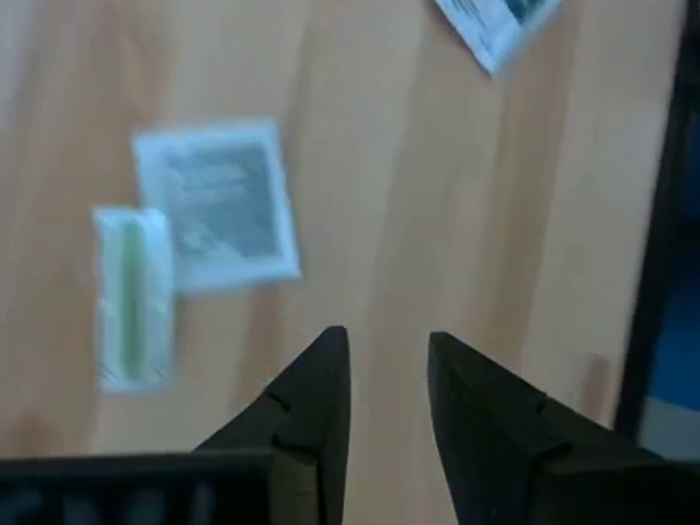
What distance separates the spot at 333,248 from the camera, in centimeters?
19.8 centimeters.

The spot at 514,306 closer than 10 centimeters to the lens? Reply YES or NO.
NO.

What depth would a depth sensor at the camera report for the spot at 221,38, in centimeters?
18.0 centimeters.

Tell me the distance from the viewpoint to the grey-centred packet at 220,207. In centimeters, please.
18.3 centimeters.

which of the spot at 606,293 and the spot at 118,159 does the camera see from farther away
The spot at 606,293.

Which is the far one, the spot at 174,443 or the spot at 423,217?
The spot at 423,217.

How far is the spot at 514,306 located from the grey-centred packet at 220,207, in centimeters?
13.4 centimeters.

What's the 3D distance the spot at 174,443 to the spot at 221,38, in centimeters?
14.4 centimeters.

